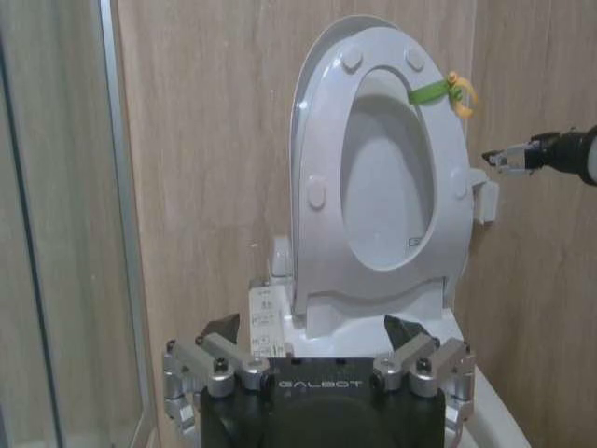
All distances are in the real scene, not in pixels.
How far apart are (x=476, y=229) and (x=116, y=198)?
1.14m

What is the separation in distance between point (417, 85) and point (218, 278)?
0.70 m

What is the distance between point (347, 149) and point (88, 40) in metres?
0.68

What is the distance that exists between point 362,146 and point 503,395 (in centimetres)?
78.0

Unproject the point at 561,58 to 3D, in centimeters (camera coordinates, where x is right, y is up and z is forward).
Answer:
(63.7, 31.0, 73.3)

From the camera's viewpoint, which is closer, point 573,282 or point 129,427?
point 573,282

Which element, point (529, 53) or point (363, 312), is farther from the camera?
point (529, 53)

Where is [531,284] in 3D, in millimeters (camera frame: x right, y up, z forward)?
(644, -119, 835)

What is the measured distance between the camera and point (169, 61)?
0.87 m

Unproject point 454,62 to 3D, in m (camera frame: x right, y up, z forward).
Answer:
(0.505, 0.407, 0.985)

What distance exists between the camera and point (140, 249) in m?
0.92

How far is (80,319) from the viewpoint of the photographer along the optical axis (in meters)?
0.68

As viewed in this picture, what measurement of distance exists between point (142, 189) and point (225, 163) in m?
0.25

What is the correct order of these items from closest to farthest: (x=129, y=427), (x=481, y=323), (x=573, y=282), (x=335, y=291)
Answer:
(x=335, y=291) < (x=573, y=282) < (x=129, y=427) < (x=481, y=323)

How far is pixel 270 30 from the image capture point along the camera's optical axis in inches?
35.24

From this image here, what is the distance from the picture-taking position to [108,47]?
0.81 m

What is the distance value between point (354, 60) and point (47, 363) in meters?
0.71

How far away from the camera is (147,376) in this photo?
918mm

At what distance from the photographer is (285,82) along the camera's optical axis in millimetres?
921

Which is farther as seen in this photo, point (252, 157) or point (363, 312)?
point (252, 157)

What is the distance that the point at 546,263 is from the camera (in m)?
0.79

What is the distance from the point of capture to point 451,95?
0.60 metres

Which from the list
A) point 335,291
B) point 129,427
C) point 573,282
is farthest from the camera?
point 129,427
